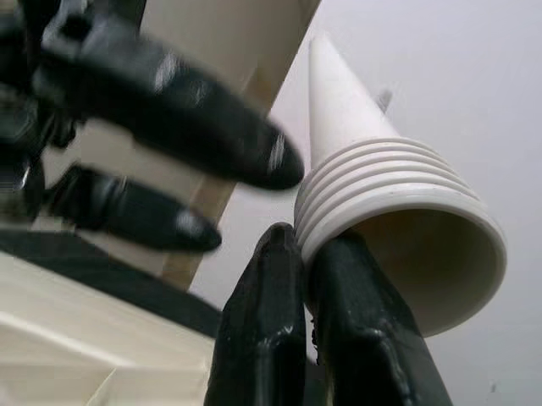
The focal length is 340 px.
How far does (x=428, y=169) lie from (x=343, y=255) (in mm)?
30

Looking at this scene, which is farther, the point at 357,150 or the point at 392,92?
the point at 392,92

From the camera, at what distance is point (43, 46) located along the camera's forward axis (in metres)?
0.072

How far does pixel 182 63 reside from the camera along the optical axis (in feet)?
0.246

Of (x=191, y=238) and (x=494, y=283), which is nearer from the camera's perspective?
(x=494, y=283)

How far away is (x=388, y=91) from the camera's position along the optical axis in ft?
1.922

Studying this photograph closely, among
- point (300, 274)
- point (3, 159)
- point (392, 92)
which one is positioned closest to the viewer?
point (300, 274)

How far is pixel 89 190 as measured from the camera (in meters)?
0.132

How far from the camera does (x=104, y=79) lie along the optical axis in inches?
2.84

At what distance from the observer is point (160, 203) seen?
0.141 meters

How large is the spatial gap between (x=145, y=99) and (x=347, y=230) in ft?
0.168

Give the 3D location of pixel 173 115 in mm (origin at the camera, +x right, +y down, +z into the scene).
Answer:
(-21, -18, 74)

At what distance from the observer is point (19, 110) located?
10.3cm

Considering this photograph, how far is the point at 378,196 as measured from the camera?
0.070m

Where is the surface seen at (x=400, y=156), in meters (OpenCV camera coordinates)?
(0.030, -0.010, 0.080)

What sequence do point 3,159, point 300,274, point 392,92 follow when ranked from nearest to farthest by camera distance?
point 300,274 → point 3,159 → point 392,92

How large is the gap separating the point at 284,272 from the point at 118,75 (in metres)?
0.053

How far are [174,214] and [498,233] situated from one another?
0.111 meters

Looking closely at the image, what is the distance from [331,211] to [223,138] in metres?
0.029

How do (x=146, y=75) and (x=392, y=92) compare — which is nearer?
(x=146, y=75)

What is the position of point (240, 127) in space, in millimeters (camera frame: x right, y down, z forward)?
(-7, -17, 81)

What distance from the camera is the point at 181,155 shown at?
83mm
